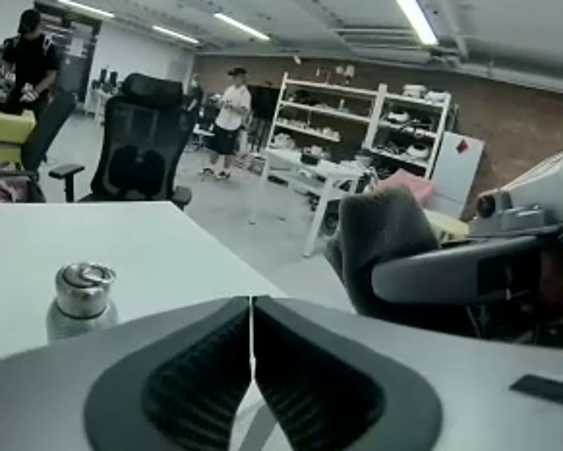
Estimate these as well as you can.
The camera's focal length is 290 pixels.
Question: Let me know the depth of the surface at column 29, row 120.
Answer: 1599 mm.

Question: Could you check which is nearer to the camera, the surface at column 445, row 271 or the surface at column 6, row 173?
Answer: The surface at column 445, row 271.

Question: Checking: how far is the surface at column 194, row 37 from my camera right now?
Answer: 4784 mm.

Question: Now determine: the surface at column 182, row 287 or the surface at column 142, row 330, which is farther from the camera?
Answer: The surface at column 182, row 287.

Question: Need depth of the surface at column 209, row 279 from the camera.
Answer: 548 mm.

